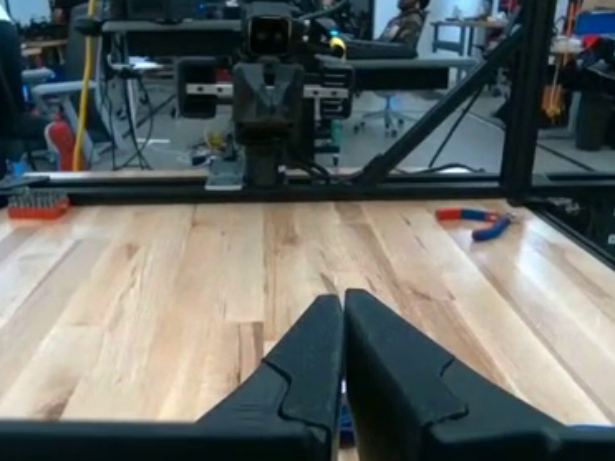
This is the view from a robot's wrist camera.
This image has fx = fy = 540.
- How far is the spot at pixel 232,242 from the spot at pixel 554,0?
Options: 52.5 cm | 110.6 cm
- 52.5 cm
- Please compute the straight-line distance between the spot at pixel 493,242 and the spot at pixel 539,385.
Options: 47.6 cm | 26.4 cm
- 26.4 cm
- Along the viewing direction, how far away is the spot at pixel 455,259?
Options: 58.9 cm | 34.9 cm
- 58.9 cm
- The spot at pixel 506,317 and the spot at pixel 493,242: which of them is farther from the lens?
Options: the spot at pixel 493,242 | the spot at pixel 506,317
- the spot at pixel 493,242
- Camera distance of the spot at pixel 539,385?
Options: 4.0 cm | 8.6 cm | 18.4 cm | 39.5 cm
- 39.5 cm
